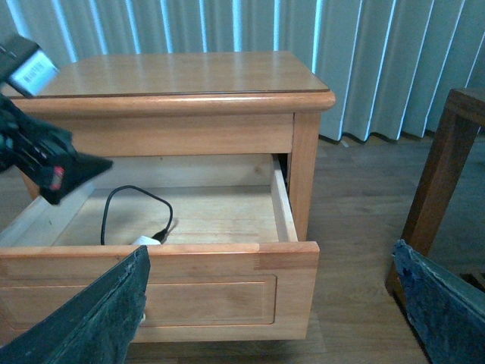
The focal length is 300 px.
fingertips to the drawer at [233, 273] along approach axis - 13.4 cm.
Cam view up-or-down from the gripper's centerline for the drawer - Down.
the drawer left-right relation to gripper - Left.
